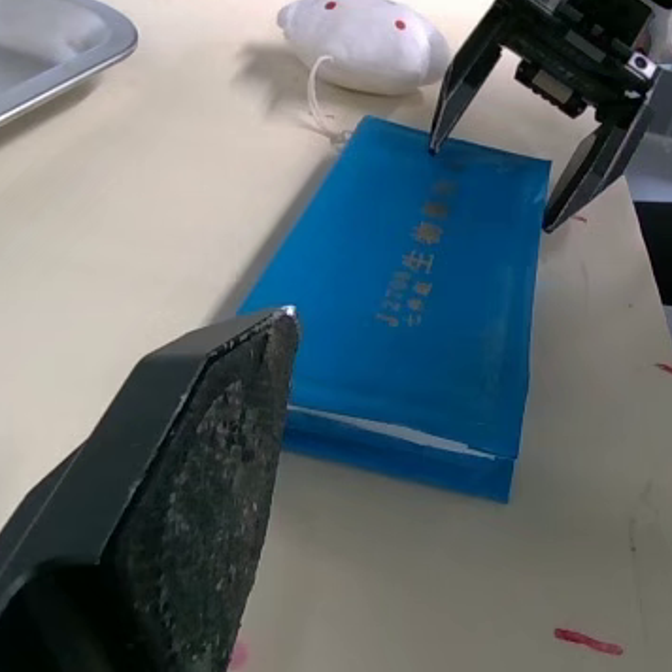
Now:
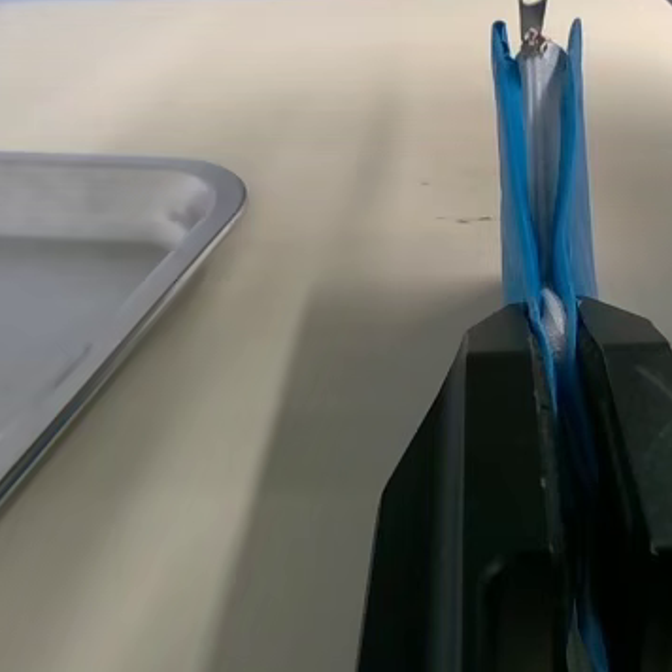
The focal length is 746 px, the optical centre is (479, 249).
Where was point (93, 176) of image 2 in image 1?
out of view
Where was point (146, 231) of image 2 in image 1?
[44, 49]
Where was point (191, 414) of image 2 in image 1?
[45, 187]
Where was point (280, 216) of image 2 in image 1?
[164, 70]
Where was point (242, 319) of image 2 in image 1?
[106, 135]
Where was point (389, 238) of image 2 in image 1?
[248, 111]
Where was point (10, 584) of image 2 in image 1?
out of view
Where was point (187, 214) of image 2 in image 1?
[82, 43]
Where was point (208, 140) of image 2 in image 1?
out of view
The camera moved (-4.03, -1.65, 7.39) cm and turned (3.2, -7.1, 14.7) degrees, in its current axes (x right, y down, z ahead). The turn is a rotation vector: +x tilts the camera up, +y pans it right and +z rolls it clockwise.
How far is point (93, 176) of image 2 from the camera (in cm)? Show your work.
Same point in image 1: out of view, so can't triangulate
Estimated depth ≈ 30.0 cm
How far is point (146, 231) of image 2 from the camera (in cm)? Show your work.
Same point in image 1: (44, 49)
Lens distortion: too large to triangulate
Estimated depth ≈ 29.2 cm
